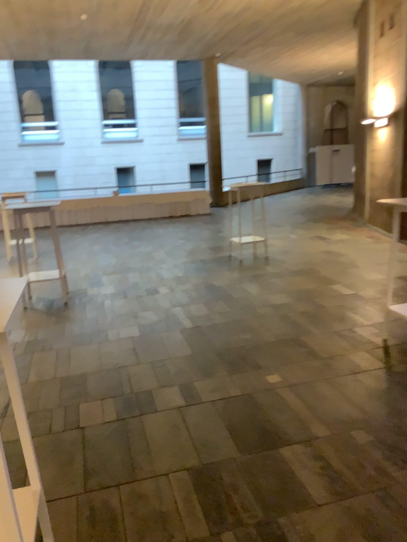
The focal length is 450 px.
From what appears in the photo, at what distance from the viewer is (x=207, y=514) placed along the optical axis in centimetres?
203

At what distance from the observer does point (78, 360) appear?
3.68m

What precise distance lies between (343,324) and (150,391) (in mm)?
1961

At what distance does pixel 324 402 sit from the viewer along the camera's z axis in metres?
2.88

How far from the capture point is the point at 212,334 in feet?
13.3

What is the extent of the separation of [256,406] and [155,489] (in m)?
0.91

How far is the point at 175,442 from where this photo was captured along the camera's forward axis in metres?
2.55

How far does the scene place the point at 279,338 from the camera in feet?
12.8

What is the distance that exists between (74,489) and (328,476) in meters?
1.26

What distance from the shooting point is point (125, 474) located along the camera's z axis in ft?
7.58

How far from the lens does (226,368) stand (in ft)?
11.2

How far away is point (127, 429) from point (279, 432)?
0.90 metres

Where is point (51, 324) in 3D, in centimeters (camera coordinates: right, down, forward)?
(-151, 59, 448)

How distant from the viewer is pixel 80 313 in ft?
15.6

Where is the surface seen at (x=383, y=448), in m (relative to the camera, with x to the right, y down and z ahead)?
(0.97, 0.98, 2.40)

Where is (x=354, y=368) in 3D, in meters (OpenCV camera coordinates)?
(1.11, 0.76, 3.29)

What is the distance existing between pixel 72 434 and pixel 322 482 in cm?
143
